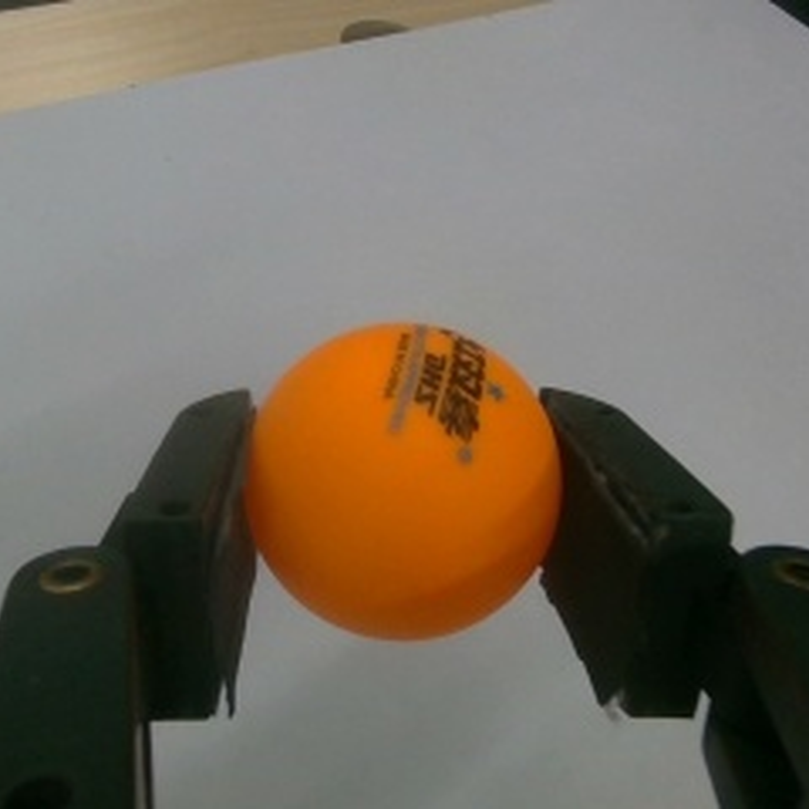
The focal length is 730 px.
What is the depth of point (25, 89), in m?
0.32
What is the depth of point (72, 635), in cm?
5.9
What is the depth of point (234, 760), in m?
0.17
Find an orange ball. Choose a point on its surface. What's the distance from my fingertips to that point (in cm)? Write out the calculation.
Where the fingertips would meet: at (386, 453), depth ≈ 11.4 cm
Orange ball: at (406, 463), depth ≈ 7.0 cm
Forward = object depth − fingertip depth = 7.0 − 11.4 = -4.4 cm
Right of the fingertips ≈ -0.2 cm
Down from the fingertips ≈ -0.2 cm
Total distance = √(forward² + right² + down²) = √((-4.4)² + (-0.2)² + (-0.2)²) = 4.4 cm
